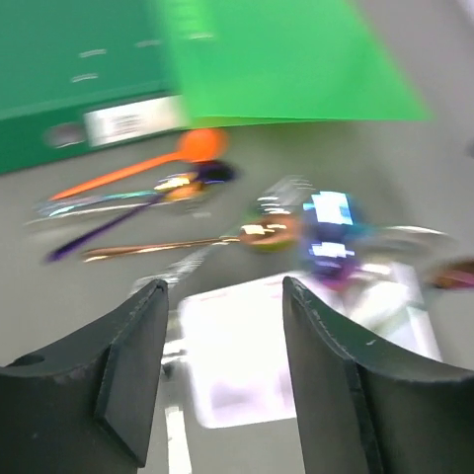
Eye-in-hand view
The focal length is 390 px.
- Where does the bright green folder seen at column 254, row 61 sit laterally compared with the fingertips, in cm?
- Right by 2.8 centimetres.
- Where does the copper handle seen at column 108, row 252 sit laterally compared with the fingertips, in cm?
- Left by 11.0 centimetres.
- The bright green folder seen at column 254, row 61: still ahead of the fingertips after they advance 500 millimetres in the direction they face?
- No.
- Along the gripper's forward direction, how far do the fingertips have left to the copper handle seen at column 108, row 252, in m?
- 0.142 metres.
